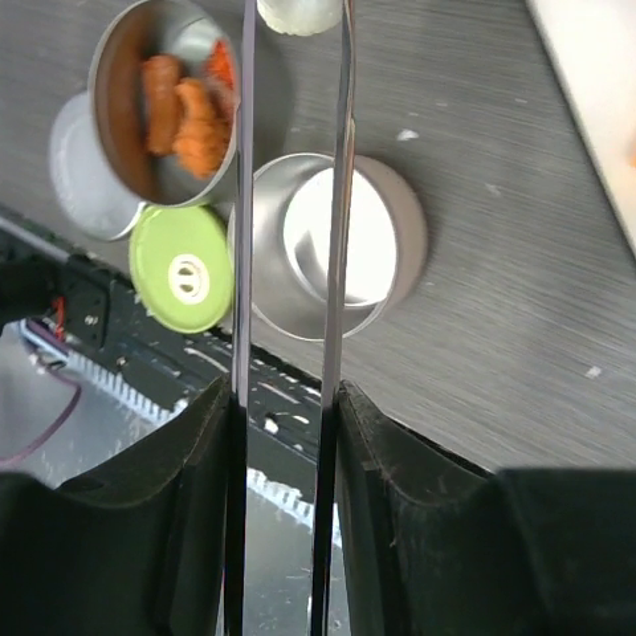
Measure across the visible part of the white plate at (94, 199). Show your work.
True size ~ 12.5 cm
Edge pixels: (57, 116), (118, 238)
Size in the image = sqrt((118 - 57)**2 + (238 - 116)**2) = 136 px
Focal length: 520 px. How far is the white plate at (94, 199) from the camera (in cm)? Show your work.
Depth = focal length * true size / size in the image = 520 * 12.5 / 136 = 47.8 cm
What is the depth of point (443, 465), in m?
0.08
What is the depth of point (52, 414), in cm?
62.5
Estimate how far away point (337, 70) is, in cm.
34.1
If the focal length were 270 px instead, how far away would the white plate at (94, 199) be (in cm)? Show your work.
Depth = focal length * true size / size in the image = 270 * 12.5 / 136 = 24.8 cm
